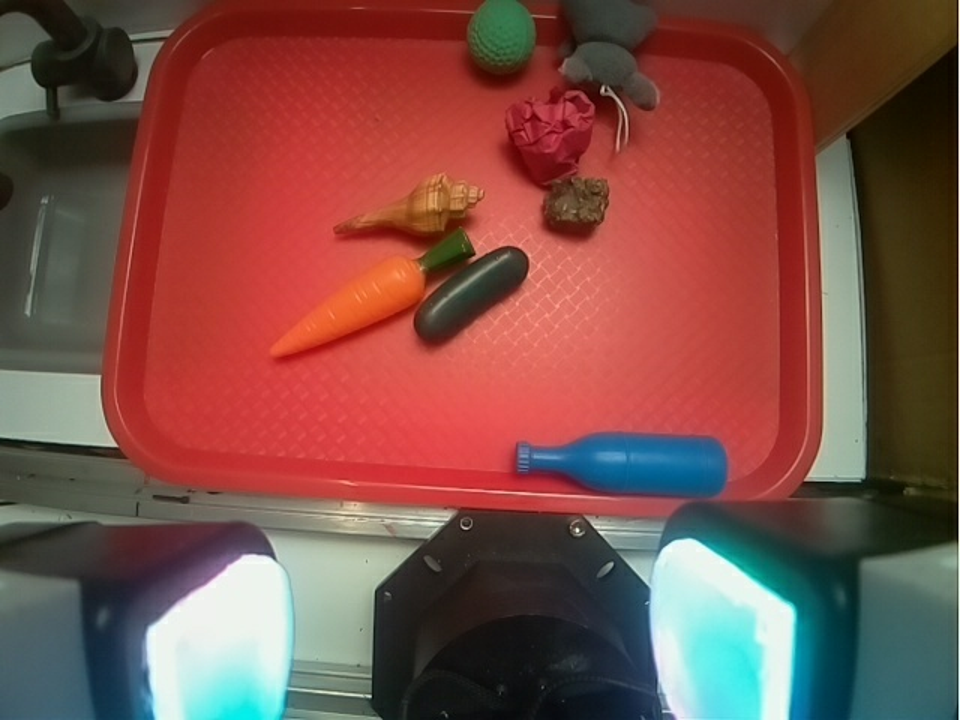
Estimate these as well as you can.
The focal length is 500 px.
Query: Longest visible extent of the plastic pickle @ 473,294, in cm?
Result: Somewhere around 7.3cm.
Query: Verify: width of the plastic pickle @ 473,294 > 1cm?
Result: yes
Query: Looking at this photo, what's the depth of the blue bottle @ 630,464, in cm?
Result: Roughly 25.5cm from the viewpoint.
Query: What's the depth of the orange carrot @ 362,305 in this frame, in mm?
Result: It's roughly 266mm from the lens.
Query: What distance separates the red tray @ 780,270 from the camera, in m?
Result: 0.286m, roughly.
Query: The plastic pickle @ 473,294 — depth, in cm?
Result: Somewhere near 26.9cm.
